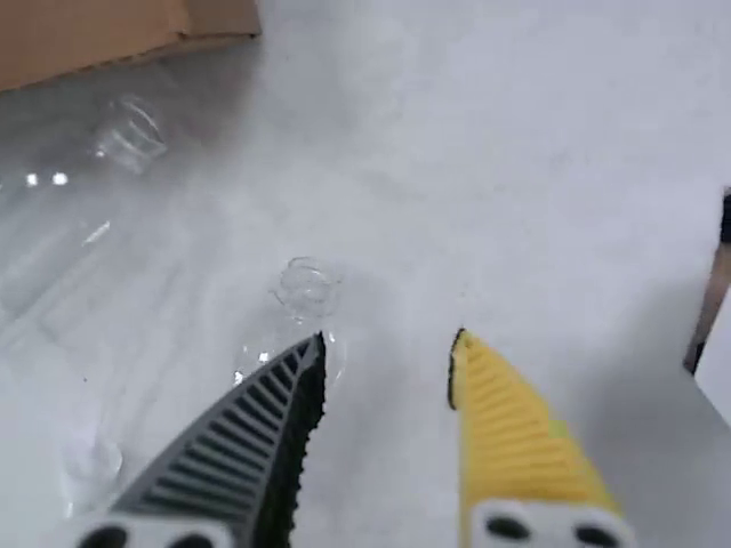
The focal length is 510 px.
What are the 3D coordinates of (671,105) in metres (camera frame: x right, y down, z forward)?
(0.092, -0.051, 0.155)

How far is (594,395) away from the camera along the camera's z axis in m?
0.200

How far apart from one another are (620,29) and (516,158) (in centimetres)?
4.5

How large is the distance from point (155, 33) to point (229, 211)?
0.251 ft

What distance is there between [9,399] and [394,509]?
6.98 inches

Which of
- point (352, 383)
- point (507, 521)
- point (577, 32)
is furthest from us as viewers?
point (352, 383)

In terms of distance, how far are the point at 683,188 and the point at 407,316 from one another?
0.100 meters

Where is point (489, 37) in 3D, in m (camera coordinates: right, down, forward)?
(0.036, -0.070, 0.151)

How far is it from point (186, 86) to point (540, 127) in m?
0.112

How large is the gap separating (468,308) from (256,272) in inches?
3.12

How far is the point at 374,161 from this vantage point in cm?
16.9

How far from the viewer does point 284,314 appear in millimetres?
196

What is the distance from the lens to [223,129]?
0.169 meters

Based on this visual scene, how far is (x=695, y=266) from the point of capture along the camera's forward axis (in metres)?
0.175

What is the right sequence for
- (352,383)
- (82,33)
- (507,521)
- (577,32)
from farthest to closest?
(352,383)
(577,32)
(82,33)
(507,521)

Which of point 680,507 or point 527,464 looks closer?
point 527,464

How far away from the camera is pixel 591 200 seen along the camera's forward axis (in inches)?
6.65

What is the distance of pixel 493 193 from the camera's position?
0.171 m

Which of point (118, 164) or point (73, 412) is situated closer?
point (118, 164)

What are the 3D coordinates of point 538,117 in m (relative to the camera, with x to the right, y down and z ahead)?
(0.053, -0.049, 0.160)

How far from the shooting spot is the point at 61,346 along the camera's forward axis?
0.212 metres

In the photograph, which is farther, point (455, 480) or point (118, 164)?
point (455, 480)

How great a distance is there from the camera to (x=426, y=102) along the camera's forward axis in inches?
6.31
